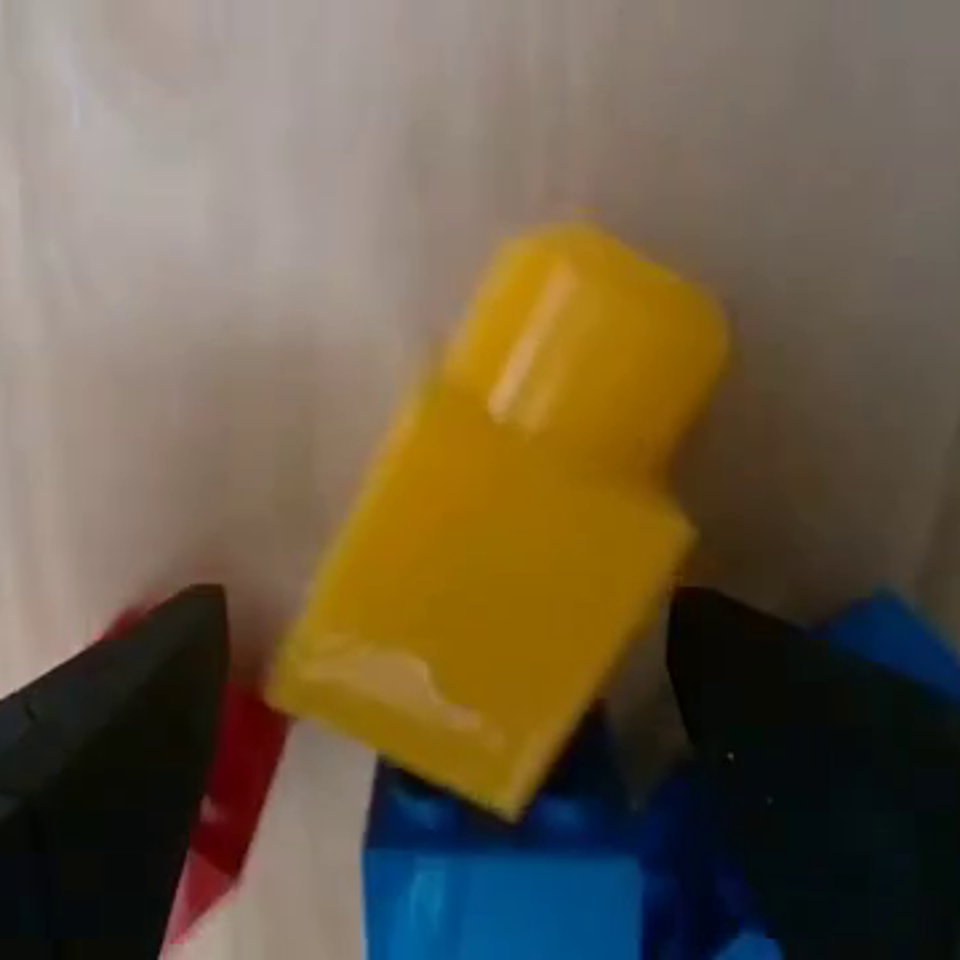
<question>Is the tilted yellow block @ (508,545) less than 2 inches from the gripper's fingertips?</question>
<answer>Yes.</answer>
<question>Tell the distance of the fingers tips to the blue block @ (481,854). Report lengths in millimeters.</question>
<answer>roughly 26 millimeters</answer>
